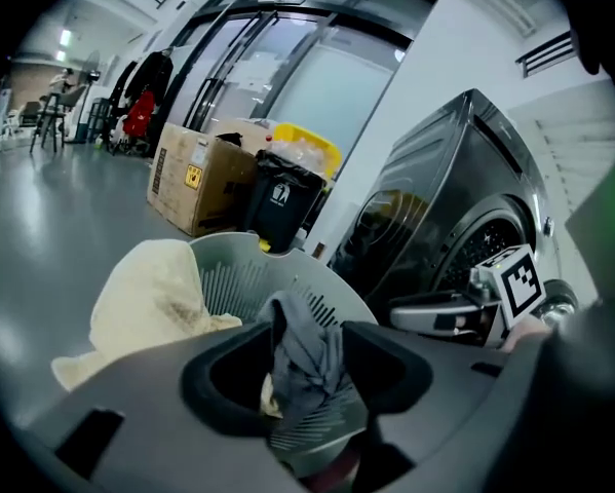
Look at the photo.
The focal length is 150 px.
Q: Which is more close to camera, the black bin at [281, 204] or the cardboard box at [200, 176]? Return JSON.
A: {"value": "cardboard box"}
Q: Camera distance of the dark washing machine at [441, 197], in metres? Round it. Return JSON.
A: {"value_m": 0.22}
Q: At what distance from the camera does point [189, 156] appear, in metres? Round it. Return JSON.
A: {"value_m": 0.53}
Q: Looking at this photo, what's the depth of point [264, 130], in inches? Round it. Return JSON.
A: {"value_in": 34}
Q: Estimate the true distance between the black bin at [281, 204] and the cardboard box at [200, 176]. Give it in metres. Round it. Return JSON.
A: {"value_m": 0.40}
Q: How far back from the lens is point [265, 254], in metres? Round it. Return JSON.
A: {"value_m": 0.35}
